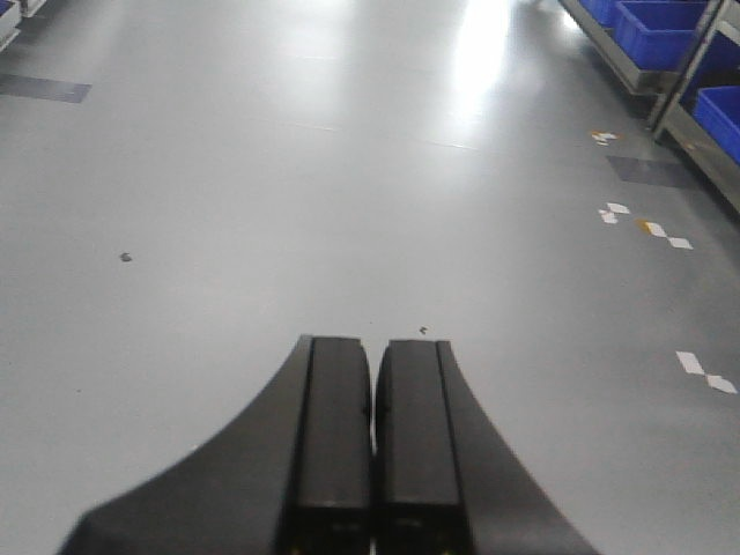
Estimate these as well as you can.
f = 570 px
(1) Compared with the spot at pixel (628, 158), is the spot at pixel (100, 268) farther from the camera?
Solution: no
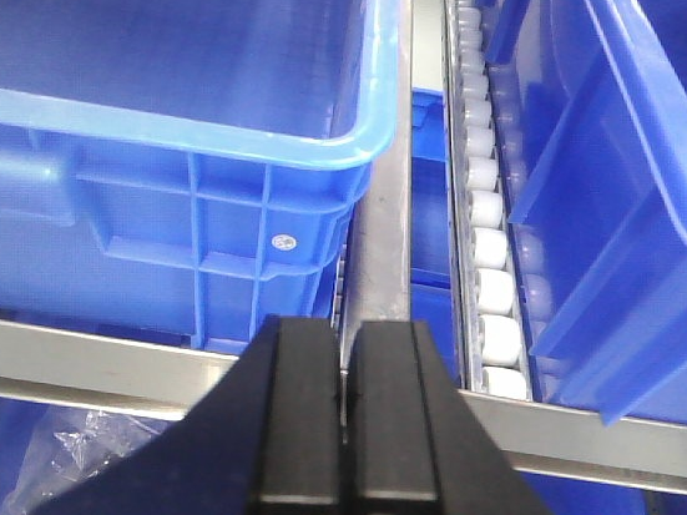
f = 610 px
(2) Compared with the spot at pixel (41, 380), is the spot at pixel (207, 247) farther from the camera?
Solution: no
